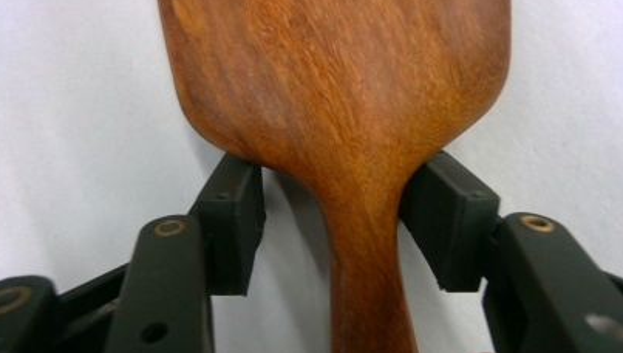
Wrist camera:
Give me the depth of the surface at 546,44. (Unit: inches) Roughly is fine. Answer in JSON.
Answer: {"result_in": 5}
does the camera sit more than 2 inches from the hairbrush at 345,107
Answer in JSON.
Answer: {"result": true}
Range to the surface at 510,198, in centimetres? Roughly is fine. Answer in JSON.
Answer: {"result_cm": 11}
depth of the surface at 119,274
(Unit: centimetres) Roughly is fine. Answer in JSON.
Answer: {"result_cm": 7}
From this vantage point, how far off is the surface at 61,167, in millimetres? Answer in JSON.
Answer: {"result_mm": 107}
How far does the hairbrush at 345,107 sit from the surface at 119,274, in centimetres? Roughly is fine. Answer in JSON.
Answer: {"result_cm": 6}
